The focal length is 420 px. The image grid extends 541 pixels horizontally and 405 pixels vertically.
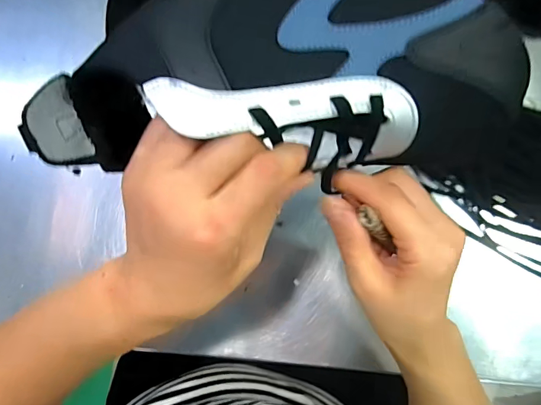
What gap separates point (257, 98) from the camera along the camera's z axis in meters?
0.198

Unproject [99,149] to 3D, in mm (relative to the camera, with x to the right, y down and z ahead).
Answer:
(-98, -30, 240)

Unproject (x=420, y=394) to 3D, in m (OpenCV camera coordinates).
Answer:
(0.103, 0.132, 0.286)

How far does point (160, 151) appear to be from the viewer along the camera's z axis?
205 mm

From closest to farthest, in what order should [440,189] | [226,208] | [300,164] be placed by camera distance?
[226,208] → [300,164] → [440,189]

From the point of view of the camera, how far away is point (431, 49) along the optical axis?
0.672 ft

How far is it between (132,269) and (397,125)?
0.161 m

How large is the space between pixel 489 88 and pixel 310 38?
0.088 meters

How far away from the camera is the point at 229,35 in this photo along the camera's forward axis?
21.3cm

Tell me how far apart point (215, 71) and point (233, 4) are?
0.047 m

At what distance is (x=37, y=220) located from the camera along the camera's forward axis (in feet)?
1.433

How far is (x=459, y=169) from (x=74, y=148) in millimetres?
328

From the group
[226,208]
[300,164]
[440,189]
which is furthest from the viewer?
[440,189]

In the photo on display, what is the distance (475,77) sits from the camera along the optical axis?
0.205 m

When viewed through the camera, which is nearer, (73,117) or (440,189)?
(73,117)

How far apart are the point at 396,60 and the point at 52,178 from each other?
0.376 meters

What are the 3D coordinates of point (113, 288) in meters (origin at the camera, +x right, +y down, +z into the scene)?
(-0.091, 0.050, 0.239)

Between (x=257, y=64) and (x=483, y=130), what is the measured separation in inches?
10.13

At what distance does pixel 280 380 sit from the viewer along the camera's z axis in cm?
44.6

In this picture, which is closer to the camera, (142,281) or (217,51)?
(217,51)

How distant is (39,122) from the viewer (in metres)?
0.213

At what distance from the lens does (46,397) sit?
25.5 centimetres
